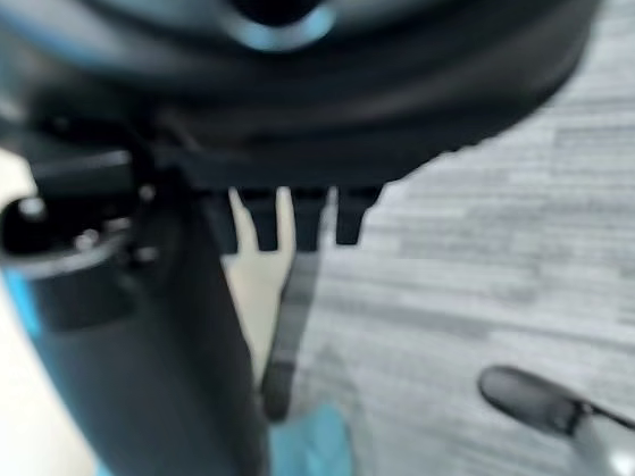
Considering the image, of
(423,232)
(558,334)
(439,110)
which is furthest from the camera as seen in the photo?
(423,232)

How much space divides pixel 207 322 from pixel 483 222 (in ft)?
2.100

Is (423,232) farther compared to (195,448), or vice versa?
(423,232)

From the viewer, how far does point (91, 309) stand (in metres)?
0.047

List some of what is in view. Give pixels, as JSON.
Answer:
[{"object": "blue cushion", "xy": [324, 457]}]

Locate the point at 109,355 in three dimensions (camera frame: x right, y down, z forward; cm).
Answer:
(-3.2, 1.8, 5.1)

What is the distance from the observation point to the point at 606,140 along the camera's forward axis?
58.8 cm

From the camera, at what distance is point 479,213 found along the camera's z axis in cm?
62.6

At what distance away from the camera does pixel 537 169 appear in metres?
0.614

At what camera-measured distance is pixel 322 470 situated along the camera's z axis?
1.855ft

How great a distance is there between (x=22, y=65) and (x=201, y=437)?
0.215ft

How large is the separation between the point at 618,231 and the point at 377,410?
468 mm

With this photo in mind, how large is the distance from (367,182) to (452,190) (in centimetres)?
63.9

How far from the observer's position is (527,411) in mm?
505

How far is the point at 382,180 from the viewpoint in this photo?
0.067 meters

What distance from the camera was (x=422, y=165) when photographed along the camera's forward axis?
6.4 centimetres

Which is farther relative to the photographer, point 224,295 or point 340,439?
point 340,439

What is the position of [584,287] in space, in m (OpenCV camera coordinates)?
(0.402, 0.076, 0.537)
